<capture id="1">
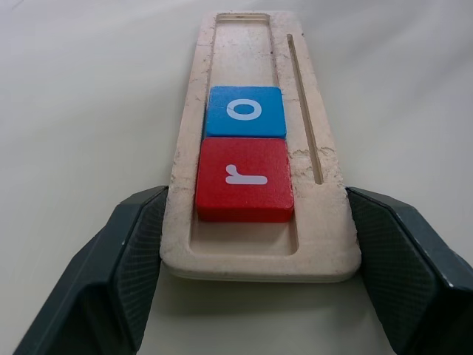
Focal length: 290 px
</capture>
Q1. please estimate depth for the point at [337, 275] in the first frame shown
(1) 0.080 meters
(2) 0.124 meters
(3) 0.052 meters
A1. (1)

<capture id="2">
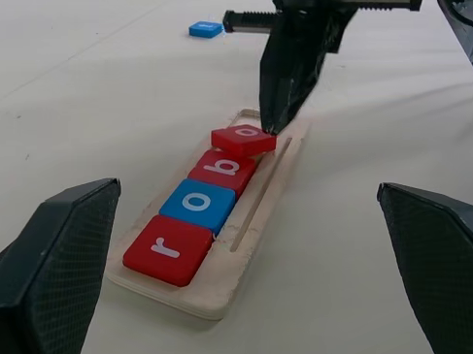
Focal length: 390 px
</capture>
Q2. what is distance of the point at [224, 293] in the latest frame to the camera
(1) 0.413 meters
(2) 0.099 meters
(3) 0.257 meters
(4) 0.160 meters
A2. (4)

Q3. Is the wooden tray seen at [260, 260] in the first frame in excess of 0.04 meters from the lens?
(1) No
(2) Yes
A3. (2)

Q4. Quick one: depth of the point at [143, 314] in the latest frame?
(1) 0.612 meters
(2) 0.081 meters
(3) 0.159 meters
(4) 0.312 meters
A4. (3)

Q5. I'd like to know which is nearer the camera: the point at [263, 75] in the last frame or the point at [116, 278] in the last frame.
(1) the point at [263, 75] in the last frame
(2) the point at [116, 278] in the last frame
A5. (2)

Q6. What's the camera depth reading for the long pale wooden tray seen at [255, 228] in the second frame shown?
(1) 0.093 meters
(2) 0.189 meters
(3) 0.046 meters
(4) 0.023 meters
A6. (2)

